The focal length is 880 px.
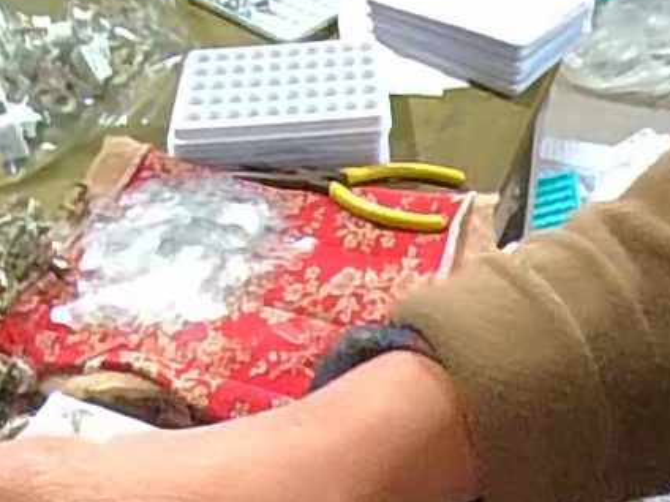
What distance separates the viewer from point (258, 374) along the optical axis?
1.294ft

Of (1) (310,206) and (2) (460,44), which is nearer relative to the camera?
(1) (310,206)

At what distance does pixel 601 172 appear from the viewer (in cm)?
103.9

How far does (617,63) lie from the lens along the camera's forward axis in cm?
170.1

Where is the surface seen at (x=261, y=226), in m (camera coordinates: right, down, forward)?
(-0.039, -0.013, 0.464)

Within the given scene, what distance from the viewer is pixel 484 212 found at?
0.455 m

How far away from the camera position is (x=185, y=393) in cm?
38.7

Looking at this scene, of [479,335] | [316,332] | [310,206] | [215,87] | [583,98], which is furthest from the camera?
[583,98]

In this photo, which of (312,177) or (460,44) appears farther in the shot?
(460,44)

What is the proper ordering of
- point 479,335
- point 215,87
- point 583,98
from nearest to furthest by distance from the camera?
point 479,335, point 215,87, point 583,98

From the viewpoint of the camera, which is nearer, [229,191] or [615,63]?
[229,191]

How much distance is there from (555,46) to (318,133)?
0.560 feet

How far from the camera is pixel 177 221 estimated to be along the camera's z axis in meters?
0.465

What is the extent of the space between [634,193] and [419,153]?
0.243 meters

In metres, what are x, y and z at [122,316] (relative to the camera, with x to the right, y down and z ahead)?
(-0.101, 0.031, 0.422)

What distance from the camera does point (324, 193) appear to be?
486 millimetres

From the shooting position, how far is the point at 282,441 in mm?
240

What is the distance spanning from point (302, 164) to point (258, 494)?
11.62 inches

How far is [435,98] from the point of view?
1.842 ft

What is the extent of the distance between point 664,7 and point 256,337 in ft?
5.352

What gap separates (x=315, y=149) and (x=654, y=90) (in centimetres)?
137.5

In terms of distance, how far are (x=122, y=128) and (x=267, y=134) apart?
0.091m

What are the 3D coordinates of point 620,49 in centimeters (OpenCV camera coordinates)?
(55.7, -39.4, 171.3)
